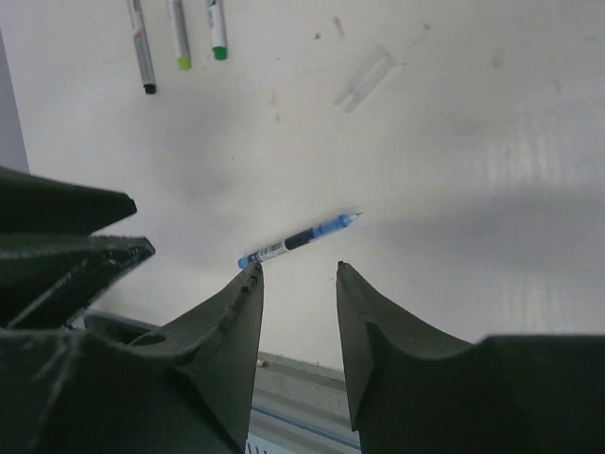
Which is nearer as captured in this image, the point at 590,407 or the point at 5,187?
the point at 590,407

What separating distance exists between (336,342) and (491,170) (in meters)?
0.156

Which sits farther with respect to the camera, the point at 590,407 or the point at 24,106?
the point at 24,106

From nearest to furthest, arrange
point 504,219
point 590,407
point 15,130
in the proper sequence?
point 590,407 → point 504,219 → point 15,130

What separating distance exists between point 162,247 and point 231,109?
0.176 metres

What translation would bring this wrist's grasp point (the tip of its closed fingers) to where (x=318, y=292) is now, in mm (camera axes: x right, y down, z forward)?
(12, 29, 122)

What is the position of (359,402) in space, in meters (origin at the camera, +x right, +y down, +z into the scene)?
(0.014, 0.044, 0.093)

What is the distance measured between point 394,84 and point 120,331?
44.2 centimetres

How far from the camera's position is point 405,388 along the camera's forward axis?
55 mm

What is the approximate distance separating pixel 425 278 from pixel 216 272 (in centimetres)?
19.6

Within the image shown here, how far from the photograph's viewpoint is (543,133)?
172 mm

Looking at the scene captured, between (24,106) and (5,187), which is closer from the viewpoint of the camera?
(5,187)

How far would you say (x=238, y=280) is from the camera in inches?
4.86

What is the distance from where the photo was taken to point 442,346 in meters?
0.070

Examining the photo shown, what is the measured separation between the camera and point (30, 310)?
0.188m

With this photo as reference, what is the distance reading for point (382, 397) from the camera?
70 mm

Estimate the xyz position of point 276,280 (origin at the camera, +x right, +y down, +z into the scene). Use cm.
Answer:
(-2.2, 4.1, 29.4)

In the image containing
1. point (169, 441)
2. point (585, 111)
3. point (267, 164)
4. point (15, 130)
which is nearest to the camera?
point (169, 441)

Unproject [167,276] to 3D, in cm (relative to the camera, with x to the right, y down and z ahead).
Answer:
(-14.6, 5.0, 39.3)

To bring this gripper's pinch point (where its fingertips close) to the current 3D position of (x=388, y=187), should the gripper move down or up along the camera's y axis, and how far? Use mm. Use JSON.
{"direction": "up", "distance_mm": 43}

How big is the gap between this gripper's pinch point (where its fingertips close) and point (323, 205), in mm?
112

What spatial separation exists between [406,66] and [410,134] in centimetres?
3.8

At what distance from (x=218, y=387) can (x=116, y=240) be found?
16.2cm

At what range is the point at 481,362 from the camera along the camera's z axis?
38mm

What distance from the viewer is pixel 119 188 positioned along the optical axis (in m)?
0.428

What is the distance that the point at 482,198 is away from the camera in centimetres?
19.3

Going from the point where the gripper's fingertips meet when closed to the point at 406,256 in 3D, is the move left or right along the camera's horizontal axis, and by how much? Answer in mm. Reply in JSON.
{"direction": "right", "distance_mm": 64}
